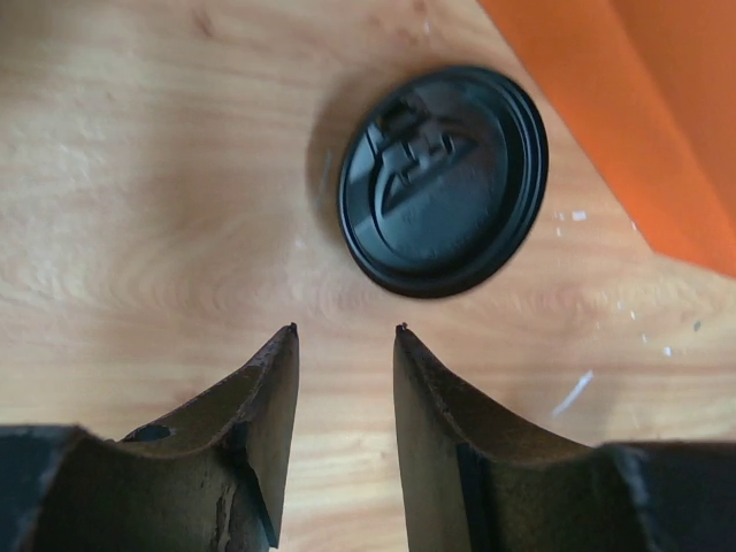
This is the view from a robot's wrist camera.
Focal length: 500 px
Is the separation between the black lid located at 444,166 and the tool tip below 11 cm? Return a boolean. true
